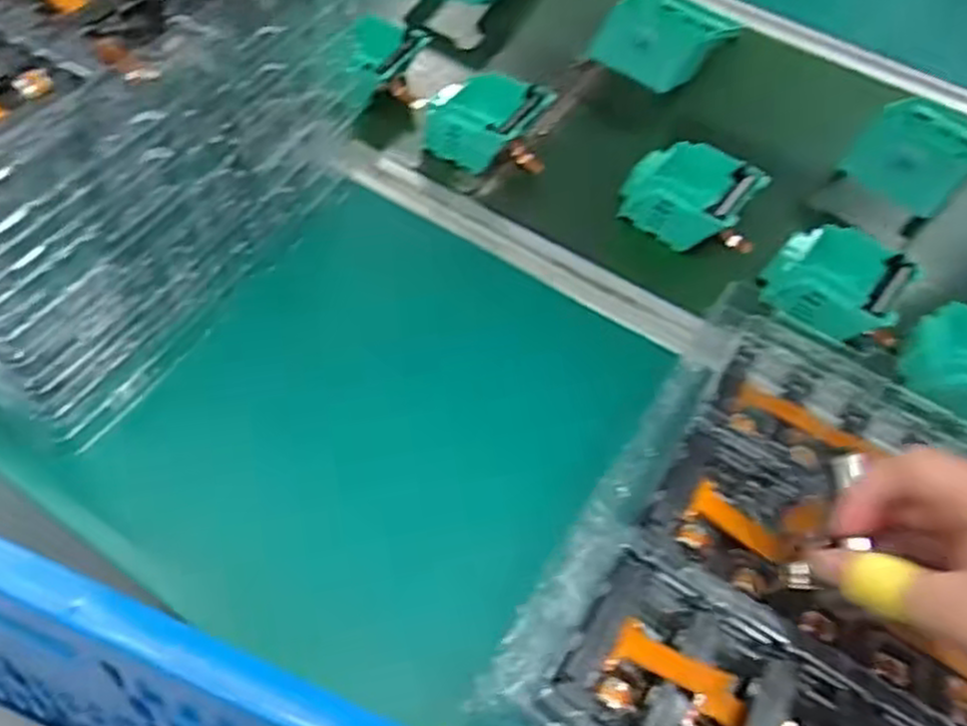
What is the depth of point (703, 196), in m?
0.535
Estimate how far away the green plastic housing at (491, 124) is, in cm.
57.7
